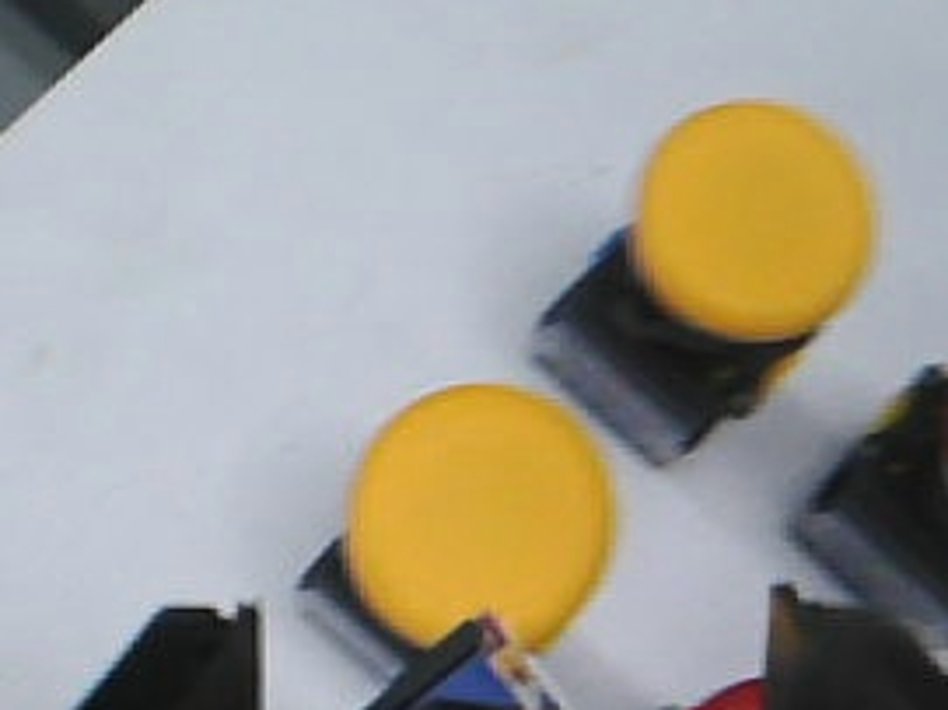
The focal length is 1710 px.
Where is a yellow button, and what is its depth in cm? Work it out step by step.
Position in the image: (757, 211)
Opposite edges: (642, 196), (871, 247)
Size in the image = √((871 - 642)² + (247 - 196)²) = 235 px
Physical size ≈ 3.5 cm
Depth = focal length × physical size / size in the image = 1710 × 3.5 / 235 = 25.5 cm
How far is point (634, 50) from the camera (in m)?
0.348
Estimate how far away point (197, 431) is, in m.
0.309
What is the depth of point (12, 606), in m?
0.294
